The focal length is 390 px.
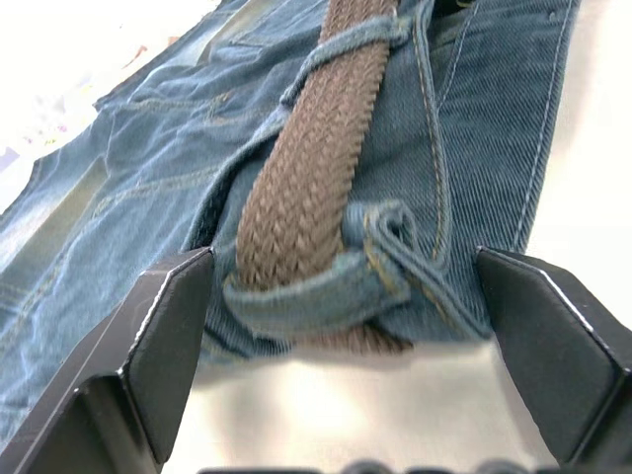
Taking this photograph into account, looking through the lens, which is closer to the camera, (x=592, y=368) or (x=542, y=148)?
(x=592, y=368)

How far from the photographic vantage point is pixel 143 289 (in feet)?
0.24

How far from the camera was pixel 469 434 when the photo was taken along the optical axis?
8.4 cm

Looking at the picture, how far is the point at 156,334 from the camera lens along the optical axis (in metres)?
0.07

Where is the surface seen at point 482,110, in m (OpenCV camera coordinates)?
(0.056, -0.041, 0.126)

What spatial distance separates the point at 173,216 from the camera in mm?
210

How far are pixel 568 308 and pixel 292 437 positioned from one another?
7.4cm

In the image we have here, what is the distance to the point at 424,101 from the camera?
0.12m

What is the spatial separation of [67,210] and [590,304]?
33.6 centimetres

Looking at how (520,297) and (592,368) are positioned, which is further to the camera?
(520,297)

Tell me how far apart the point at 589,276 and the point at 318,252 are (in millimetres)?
59

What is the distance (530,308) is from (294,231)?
5.6 cm

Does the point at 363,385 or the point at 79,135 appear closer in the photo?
the point at 363,385

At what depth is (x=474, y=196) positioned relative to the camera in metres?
0.11

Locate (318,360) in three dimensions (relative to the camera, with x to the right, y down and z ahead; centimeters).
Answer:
(0.2, 3.6, 10.8)

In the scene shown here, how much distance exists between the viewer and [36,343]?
200mm

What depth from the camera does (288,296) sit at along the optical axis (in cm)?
9.1

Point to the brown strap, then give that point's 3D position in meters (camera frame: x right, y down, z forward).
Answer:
(306, 179), at (-0.002, -0.015, 0.106)
